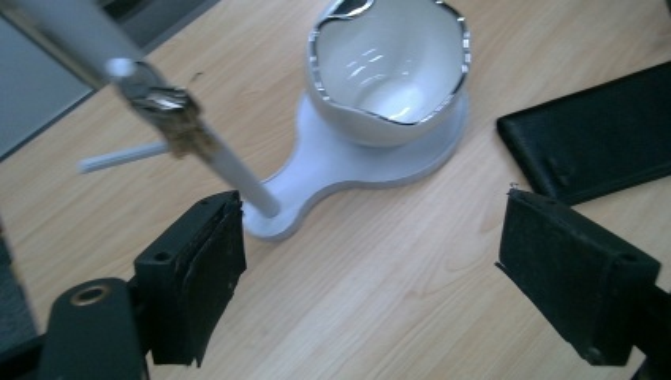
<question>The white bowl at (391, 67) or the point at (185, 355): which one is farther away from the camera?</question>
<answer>Looks like the white bowl at (391, 67).</answer>
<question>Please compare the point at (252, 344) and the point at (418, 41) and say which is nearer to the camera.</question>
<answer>The point at (252, 344) is closer.</answer>
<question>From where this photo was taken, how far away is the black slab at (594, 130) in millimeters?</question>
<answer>285 millimeters, roughly.</answer>
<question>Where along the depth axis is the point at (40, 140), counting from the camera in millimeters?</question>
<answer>436 millimeters or so.</answer>
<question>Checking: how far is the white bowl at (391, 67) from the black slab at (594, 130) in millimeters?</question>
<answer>About 185 millimeters.</answer>
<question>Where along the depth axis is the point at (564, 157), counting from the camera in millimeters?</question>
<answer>280 millimeters, roughly.</answer>
